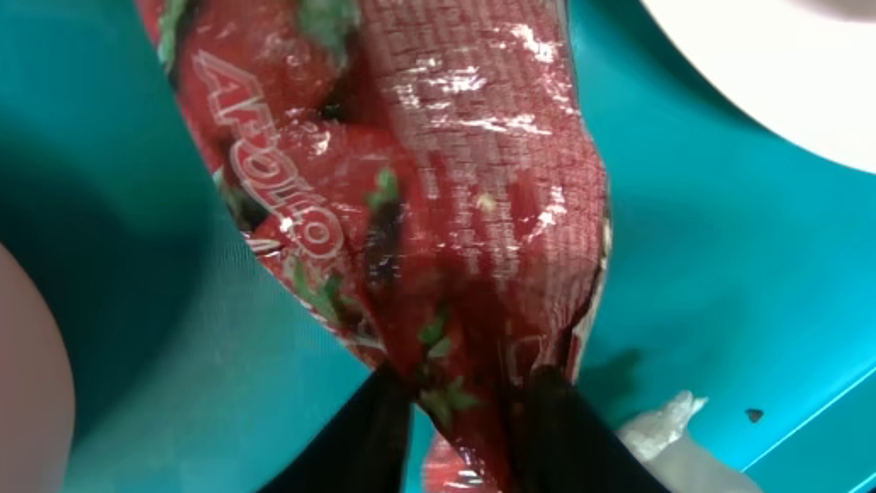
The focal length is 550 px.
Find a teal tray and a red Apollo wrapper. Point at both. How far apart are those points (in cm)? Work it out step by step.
Teal tray: at (807, 303), depth ~ 13.3 cm
Red Apollo wrapper: at (352, 7), depth ~ 6.7 cm
Gap across the image ~ 10.8 cm
Depth gap = 13.3 - 6.7 = 6.6 cm
Straight-line distance = sqrt(gap across the image**2 + depth gap**2) = sqrt(10.8**2 + 6.6**2) = 12.7 cm
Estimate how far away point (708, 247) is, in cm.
12.1
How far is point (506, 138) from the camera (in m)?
0.073
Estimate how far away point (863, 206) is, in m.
0.125
